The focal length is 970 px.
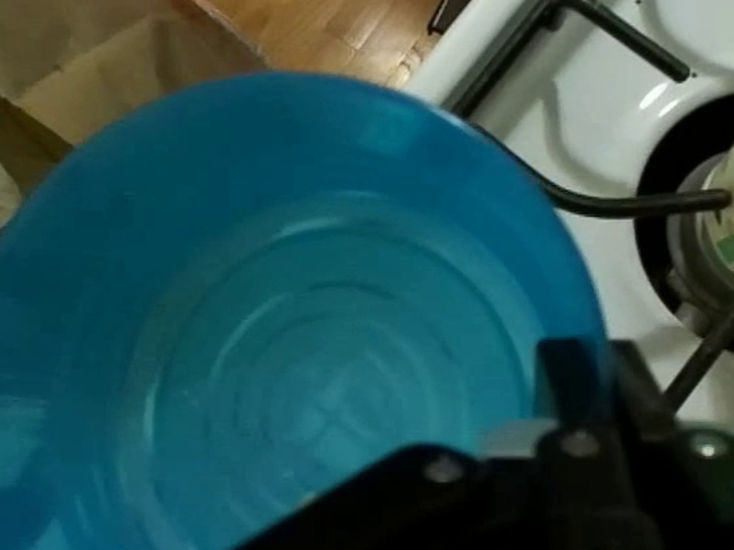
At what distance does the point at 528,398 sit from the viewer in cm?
19.1

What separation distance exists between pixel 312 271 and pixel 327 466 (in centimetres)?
4.1

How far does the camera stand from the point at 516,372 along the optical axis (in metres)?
0.19

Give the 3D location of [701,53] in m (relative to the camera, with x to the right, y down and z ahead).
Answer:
(0.125, -0.083, 0.361)

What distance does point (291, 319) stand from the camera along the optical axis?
0.674ft

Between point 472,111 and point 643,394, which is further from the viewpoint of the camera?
point 472,111

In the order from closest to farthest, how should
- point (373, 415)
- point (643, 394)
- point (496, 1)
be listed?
point (643, 394) < point (373, 415) < point (496, 1)

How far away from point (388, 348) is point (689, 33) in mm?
225

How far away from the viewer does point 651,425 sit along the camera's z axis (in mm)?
134

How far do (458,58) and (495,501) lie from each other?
246 millimetres

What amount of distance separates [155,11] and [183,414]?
0.42 meters

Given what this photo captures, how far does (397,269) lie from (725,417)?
19.4 centimetres

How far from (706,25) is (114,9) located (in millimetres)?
311

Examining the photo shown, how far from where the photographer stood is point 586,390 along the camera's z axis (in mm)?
145

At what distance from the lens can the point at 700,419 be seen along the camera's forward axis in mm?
342

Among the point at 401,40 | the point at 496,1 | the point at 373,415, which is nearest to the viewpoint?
the point at 373,415

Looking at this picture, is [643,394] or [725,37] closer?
[643,394]

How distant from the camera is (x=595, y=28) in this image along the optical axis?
365mm

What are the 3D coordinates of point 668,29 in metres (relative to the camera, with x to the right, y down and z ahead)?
(0.114, -0.092, 0.364)

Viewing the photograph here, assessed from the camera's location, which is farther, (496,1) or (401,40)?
(401,40)

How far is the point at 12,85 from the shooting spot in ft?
1.38

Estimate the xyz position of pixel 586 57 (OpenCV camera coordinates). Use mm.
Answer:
(83, -82, 364)

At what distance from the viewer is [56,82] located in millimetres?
444
